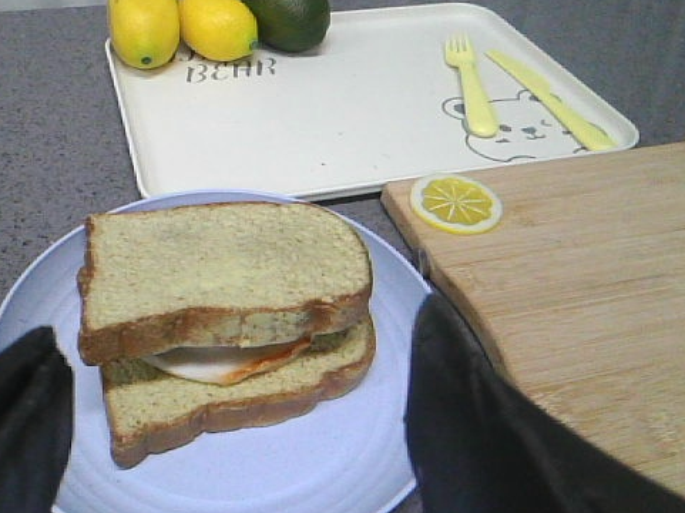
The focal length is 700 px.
I'm wondering whether the sandwich is less wide than 30 centimetres.
A) No B) Yes
Answer:
B
How far away from the viewer does the cutting board sit?
A) 21.2 centimetres B) 38.9 centimetres
Answer:
B
